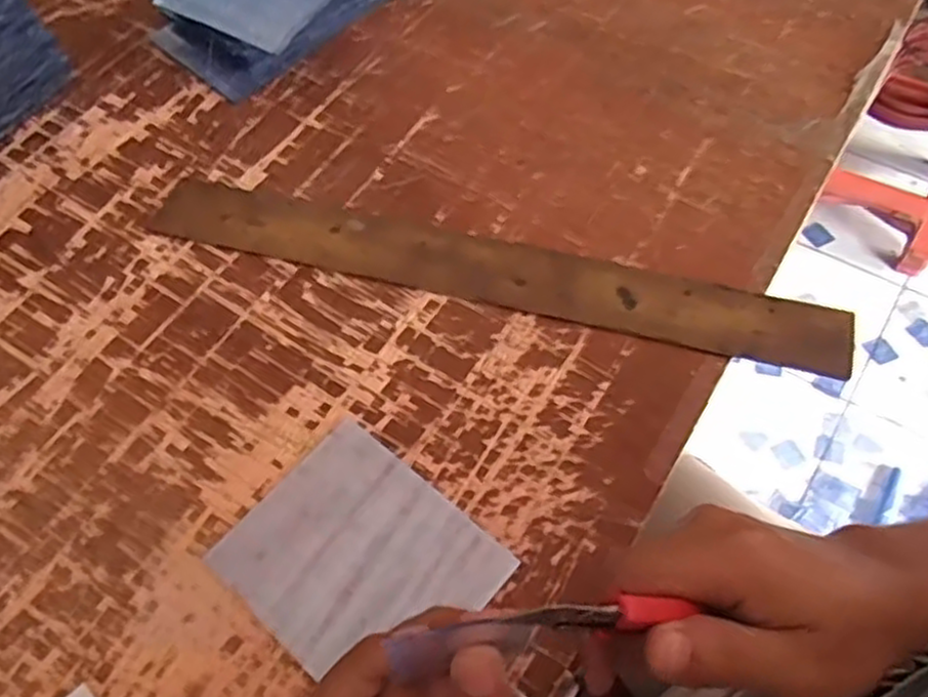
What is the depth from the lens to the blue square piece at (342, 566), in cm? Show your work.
Opposite edges: (319, 442), (484, 607)
Real size parallel to the image plane ≈ 12.0 cm
Size in the image = √((484 − 319)² + (607 − 442)²) = 233 px
Focal length ≈ 760 px
Depth = focal length × real size / size in the image = 760 × 12.0 / 233 = 39.1 cm
